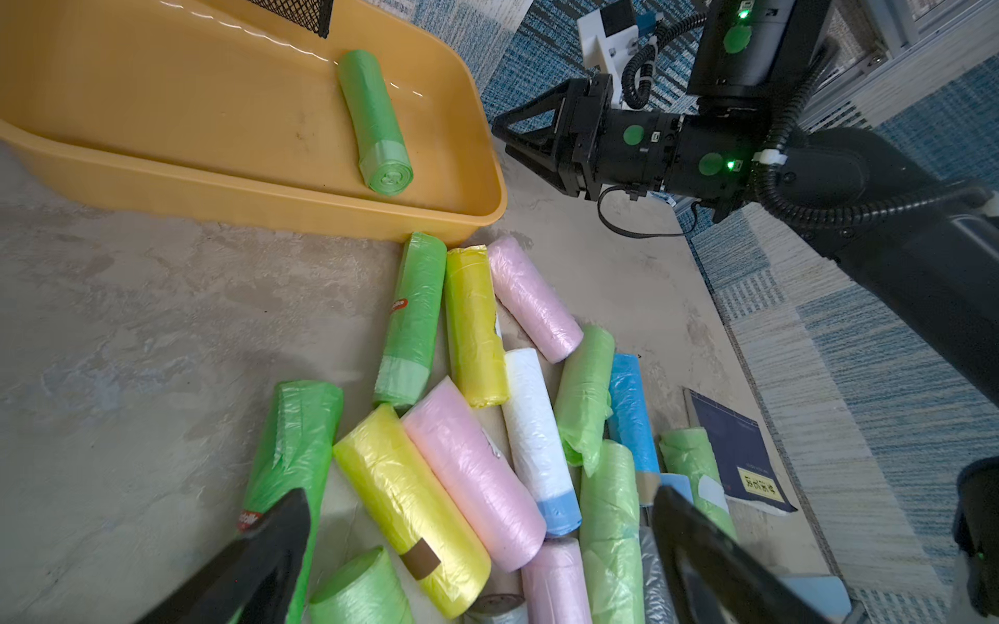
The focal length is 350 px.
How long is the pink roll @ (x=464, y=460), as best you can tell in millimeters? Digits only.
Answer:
132
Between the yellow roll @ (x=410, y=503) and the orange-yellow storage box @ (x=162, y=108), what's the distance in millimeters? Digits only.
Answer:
339
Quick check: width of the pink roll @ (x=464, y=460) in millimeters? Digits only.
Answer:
46
